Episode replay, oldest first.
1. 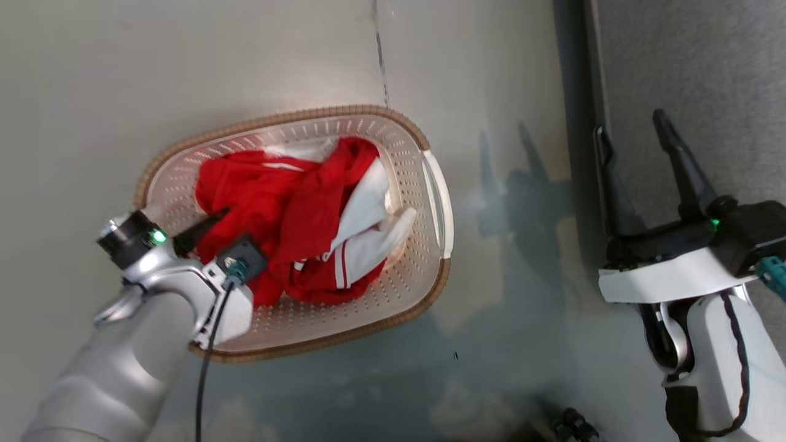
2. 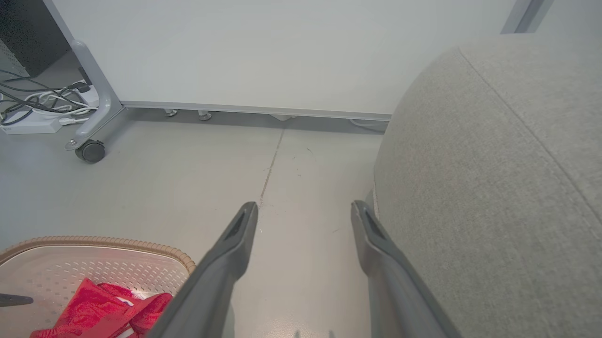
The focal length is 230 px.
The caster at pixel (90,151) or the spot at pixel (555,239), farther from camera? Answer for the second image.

the caster at pixel (90,151)

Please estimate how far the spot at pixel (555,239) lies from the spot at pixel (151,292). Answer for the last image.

approx. 16.7 inches

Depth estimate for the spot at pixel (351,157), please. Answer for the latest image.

approx. 22.9 inches

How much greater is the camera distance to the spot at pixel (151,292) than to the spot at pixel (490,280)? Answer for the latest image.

approx. 8.1 inches

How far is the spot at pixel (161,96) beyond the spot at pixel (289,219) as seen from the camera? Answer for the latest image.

approx. 6.5 inches

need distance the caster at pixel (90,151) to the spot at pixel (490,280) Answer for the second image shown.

approx. 30.3 inches

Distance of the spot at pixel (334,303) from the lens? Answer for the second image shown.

approx. 13.9 inches

